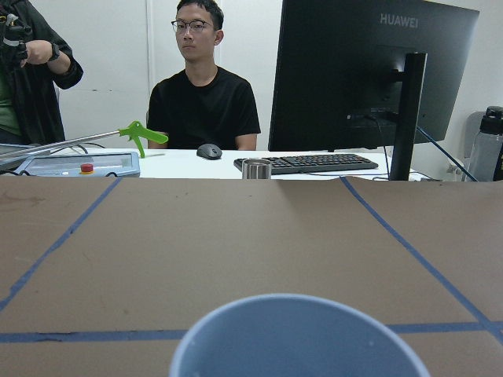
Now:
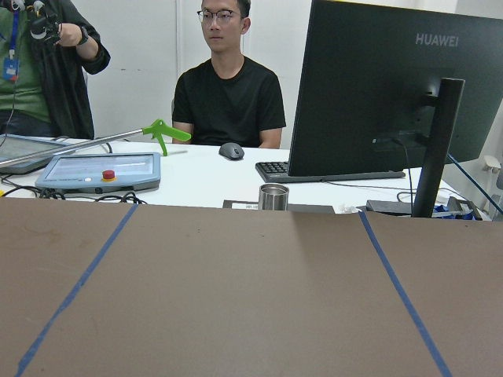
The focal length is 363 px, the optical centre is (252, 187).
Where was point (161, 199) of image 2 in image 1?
hidden
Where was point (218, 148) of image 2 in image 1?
[195, 151]
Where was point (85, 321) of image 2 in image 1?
[77, 257]
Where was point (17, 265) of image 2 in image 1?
[0, 221]
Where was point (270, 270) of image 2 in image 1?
[261, 217]
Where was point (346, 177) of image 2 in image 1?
[323, 169]
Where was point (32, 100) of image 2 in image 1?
[2, 112]
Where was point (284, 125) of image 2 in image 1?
[258, 131]
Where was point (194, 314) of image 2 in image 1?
[190, 248]
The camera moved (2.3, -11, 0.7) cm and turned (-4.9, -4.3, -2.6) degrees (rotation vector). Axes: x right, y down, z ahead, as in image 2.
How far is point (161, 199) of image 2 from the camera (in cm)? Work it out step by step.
Same point in image 1: hidden, so can't triangulate
Estimated depth ≈ 89.2 cm
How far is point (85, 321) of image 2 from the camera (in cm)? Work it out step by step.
Same point in image 1: (77, 257)
Lens distortion: small
Without the rotation = (77, 257) rotated by (4.9, 4.3, 2.6) degrees = (109, 216)
Parallax in y = 216 - 321 = -105 px
Pixels from centre = 216 - 187 = 29 px
Depth = (focal length · move down - pixels from centre · move ahead) / parallax = (363 · (-11) - 29 · 0.7) / (-105) = (-3993 - 20.3) / (-105) = -4013.3 / (-105) = 38.2 cm
